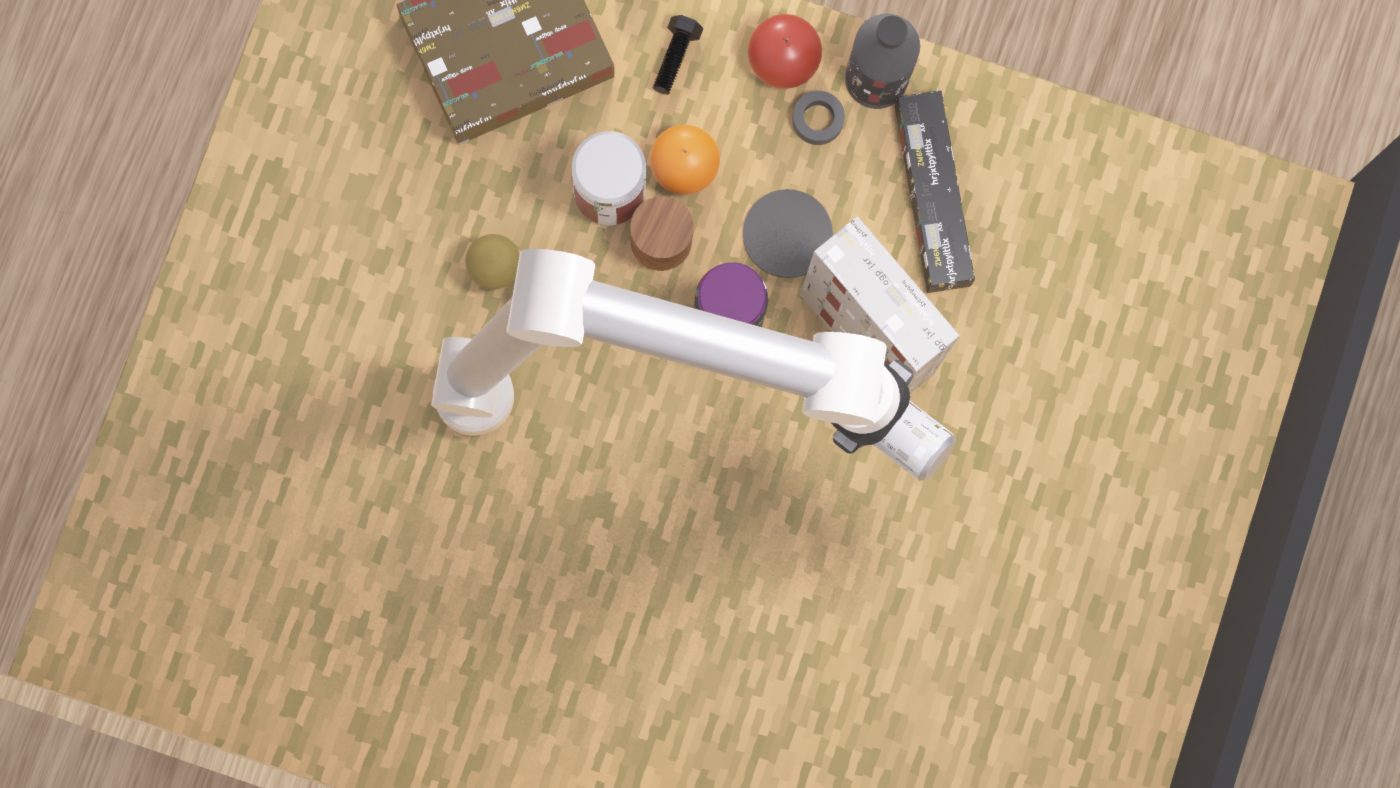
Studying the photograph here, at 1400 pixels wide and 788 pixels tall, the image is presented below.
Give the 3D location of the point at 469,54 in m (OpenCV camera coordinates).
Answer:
(-0.236, -0.347, 2.903)

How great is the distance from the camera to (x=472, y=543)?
113.07 inches

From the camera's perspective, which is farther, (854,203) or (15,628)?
(15,628)

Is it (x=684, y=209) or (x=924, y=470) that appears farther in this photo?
(x=684, y=209)

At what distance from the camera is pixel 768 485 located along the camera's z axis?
2.889m

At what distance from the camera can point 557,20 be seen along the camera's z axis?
2.911m

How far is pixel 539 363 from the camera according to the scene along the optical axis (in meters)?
2.903

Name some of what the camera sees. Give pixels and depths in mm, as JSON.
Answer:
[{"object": "cylinder", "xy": [661, 233], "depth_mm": 2862}, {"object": "ball", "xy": [492, 261], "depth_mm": 2861}]

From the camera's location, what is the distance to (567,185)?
293.3cm

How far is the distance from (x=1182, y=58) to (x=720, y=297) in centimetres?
113.4

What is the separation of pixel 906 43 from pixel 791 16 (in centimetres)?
15.2

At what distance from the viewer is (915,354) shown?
8.836 feet

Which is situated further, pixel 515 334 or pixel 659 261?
pixel 659 261

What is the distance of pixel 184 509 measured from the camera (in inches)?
112.97

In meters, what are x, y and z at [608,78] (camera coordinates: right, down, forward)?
(-0.095, -0.328, 2.946)

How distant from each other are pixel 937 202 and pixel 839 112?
0.462 feet

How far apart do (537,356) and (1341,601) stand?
1214 mm

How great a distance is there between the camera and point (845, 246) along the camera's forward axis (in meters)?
2.708
